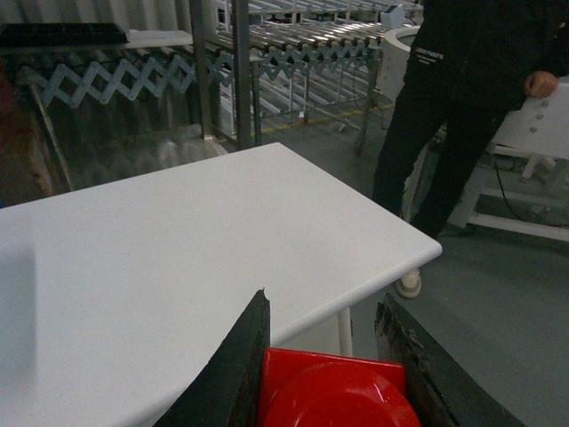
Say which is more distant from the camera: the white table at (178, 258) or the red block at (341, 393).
the white table
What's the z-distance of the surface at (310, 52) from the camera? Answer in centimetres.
199.6 centimetres
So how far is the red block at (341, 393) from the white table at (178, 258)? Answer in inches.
20.0 inches
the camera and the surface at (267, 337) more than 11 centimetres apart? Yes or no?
no
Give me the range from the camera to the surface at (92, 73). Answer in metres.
1.455 metres
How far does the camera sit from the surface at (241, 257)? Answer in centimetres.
54.7 centimetres
